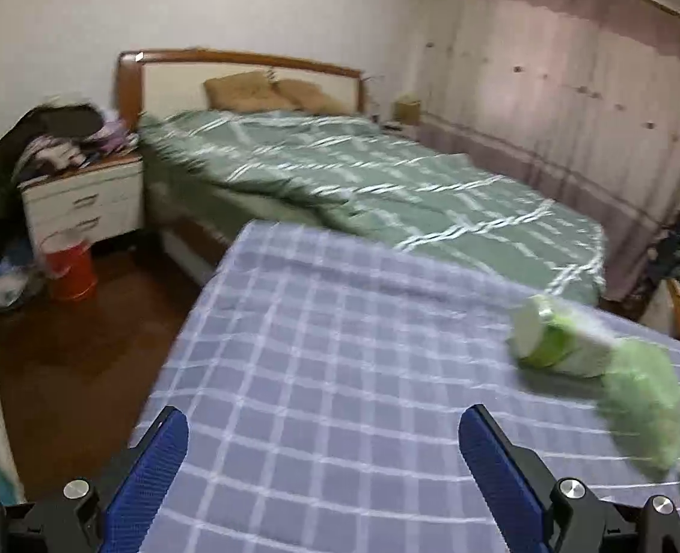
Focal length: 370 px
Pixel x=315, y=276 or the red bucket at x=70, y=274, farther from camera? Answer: The red bucket at x=70, y=274 sits farther back.
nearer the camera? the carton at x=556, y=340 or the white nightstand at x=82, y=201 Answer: The carton is closest.
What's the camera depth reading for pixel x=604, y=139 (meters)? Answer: It's roughly 2.18 m from the lens.
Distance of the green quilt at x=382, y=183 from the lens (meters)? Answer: Approximately 1.31 m.
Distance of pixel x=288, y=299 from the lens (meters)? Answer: Maybe 0.30 m.
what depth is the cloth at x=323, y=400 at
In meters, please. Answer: Somewhere near 0.22 m.
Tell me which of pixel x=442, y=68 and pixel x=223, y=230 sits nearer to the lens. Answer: Pixel x=223, y=230 is closer.
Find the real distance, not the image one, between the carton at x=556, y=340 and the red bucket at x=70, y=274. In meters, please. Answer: 1.59 m
